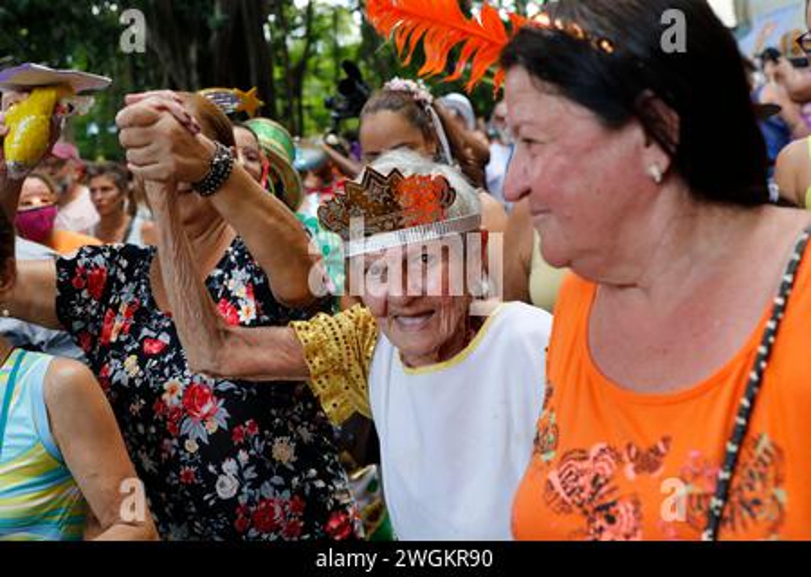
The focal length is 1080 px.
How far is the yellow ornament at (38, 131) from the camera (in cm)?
257.6
